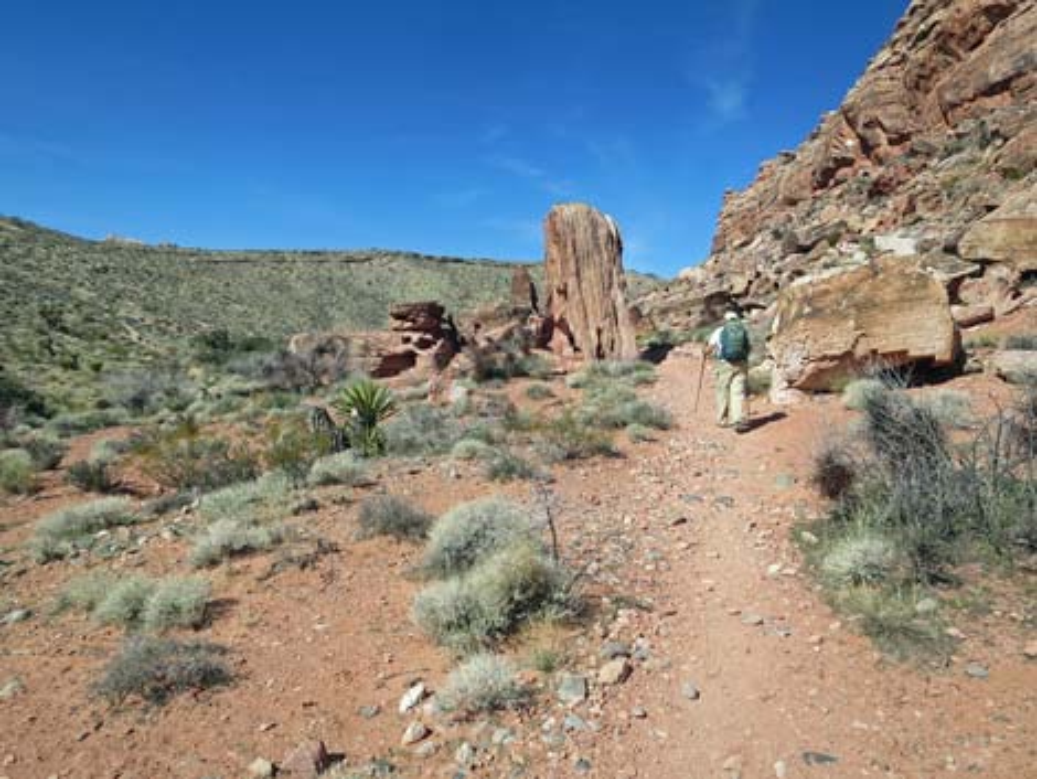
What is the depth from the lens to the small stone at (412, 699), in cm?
355.9
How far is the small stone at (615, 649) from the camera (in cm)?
376.0
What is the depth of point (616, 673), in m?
3.562
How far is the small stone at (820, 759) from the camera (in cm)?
271.9
